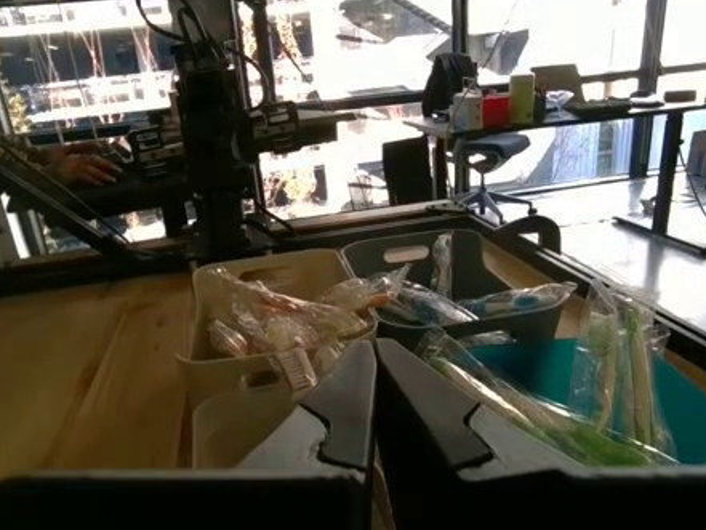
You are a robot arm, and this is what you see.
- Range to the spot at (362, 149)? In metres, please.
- 3.578 m.
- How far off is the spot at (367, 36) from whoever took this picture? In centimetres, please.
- 350.8 cm.
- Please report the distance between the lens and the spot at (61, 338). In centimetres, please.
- 55.8 cm.
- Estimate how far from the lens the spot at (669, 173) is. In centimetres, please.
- 306.5 cm.
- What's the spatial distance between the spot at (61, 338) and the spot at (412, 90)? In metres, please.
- 3.448 m.
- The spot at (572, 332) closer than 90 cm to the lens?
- Yes.
